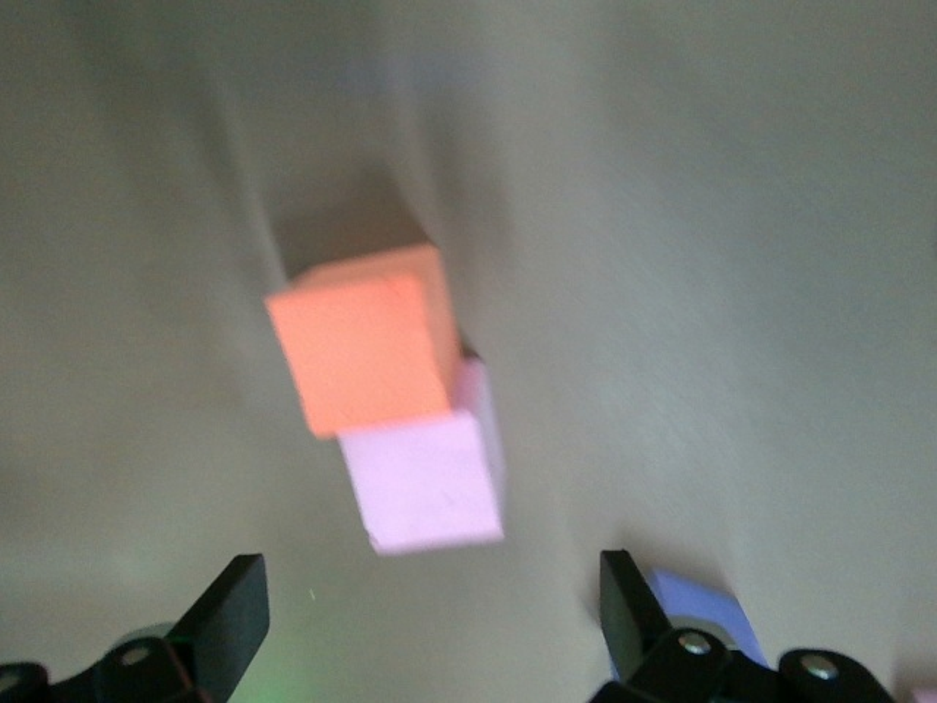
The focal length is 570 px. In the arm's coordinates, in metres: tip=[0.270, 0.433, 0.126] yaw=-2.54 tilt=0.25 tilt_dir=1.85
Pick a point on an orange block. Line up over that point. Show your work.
Orange block: at (366, 325)
Going straight down, the gripper lands at: (458, 436)
Offset right in the picture ~ -0.033 m
Offset up in the picture ~ 0.048 m
Picture right, in the arm's axes = (cos(yaw), sin(yaw)) = (cos(-2.54), sin(-2.54)) = (-0.824, -0.566)
Picture up, in the arm's axes = (-sin(yaw), cos(yaw)) = (0.566, -0.824)
Move = offset right * picture right + offset up * picture up = -0.033 * (-0.824, -0.566) + 0.048 * (0.566, -0.824) = (0.054, -0.021) m
New position = tip + move = (0.270, 0.433) + (0.054, -0.021) = (0.324, 0.412) m
Length of the move = sqrt(0.054**2 + (-0.021)**2) = 0.058 m
Lined up already (within 0.02 m)? 0.058 >= 0.02, so no
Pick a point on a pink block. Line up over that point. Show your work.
Pink block: at (428, 476)
Going straight down, the gripper lands at: (458, 436)
Offset right in the picture ~ -0.013 m
Offset up in the picture ~ -0.020 m
Picture right, in the arm's axes = (cos(yaw), sin(yaw)) = (cos(-2.54), sin(-2.54)) = (-0.824, -0.566)
Picture up, in the arm's axes = (-sin(yaw), cos(yaw)) = (0.566, -0.824)
Move = offset right * picture right + offset up * picture up = -0.013 * (-0.824, -0.566) + (-0.020) * (0.566, -0.824) = (-0.001, 0.024) m
New position = tip + move = (0.270, 0.433) + (-0.001, 0.024) = (0.269, 0.457) m
Length of the move = sqrt((-0.001)**2 + 0.024**2) = 0.024 m
Lined up already (within 0.02 m)? 0.024 >= 0.02, so no
